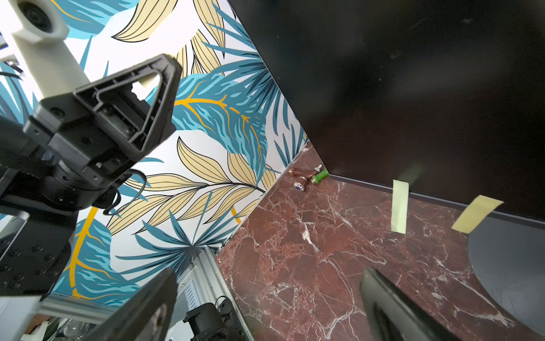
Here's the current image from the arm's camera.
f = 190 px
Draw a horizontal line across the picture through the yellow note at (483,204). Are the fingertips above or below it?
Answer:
Below
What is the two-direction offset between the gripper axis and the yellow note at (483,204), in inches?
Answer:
10.0 in right, then 1.9 in down
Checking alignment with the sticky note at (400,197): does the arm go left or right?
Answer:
Right
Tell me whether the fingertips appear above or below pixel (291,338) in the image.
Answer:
Above
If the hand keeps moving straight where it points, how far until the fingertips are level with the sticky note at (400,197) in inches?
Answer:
6.9 in
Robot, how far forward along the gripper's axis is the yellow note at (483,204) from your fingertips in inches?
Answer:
4.9 in
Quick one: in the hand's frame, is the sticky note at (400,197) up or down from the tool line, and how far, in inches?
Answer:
3.0 in down
